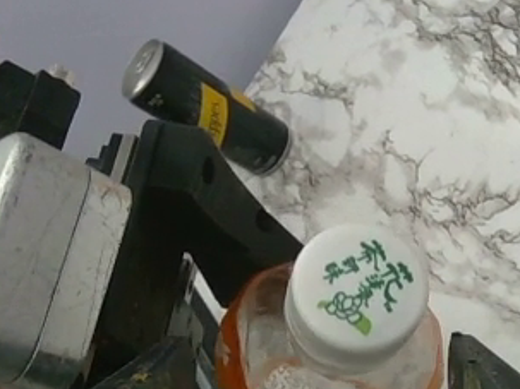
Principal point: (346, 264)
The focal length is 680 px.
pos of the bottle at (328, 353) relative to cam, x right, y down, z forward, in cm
(-0.4, 1.9, 14.1)
